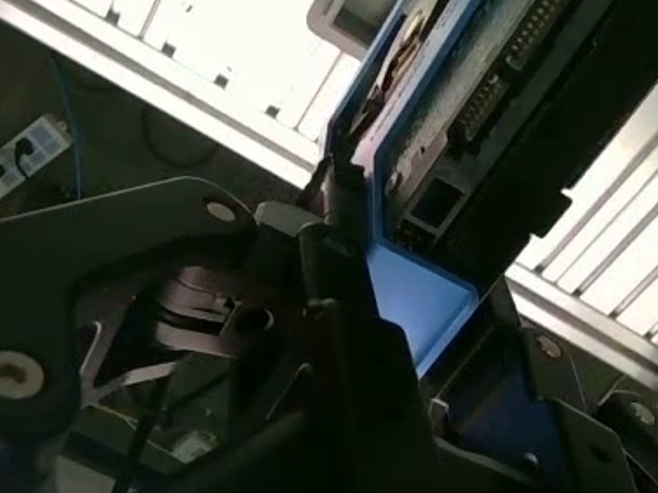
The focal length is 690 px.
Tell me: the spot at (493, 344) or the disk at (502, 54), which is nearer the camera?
the disk at (502, 54)
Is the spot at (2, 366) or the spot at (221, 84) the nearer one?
the spot at (2, 366)
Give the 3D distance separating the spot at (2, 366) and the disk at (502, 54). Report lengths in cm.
8.1 cm
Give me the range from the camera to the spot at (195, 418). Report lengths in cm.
169.7 cm
